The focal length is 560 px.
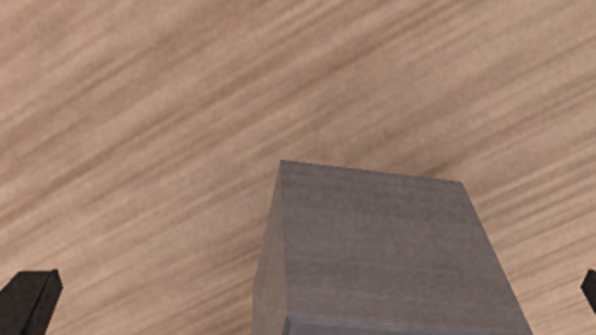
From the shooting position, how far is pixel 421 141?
0.111m

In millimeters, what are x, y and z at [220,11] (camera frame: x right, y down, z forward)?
(-13, -26, 92)

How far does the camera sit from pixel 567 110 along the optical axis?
109mm

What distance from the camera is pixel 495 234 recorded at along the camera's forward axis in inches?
5.05

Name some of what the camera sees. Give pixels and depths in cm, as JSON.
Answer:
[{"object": "block", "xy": [378, 303], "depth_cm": 8.7}]

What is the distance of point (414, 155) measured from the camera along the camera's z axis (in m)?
0.113

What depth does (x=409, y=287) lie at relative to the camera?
0.299ft

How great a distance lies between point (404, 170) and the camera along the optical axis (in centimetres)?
11.6

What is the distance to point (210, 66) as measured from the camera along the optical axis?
3.89 inches

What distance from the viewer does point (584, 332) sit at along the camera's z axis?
15.2 centimetres
